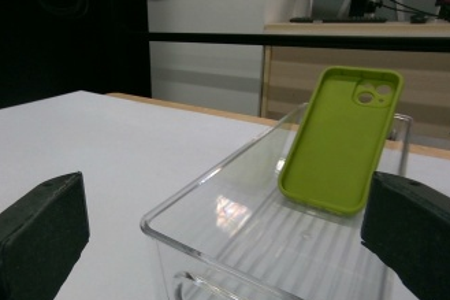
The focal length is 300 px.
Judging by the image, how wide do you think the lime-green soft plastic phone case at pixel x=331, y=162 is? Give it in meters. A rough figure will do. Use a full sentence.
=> The width across the lime-green soft plastic phone case at pixel x=331, y=162 works out to 0.07 m.
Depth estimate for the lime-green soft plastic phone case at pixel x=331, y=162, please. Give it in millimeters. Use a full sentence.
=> The lime-green soft plastic phone case at pixel x=331, y=162 is at a depth of 272 mm.
